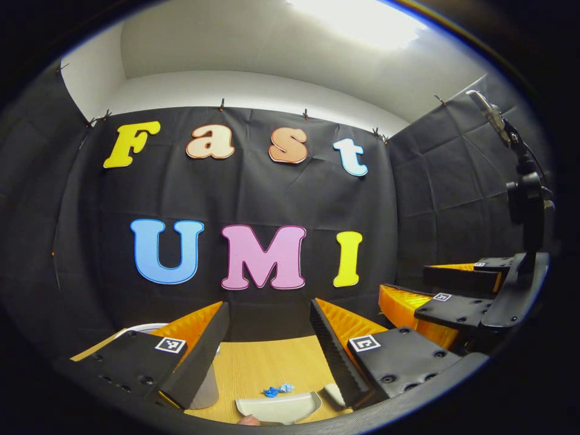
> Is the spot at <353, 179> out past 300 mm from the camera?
yes
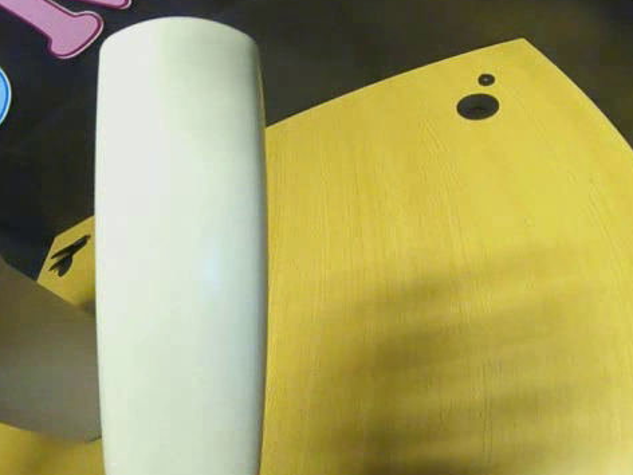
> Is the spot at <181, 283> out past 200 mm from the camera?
no
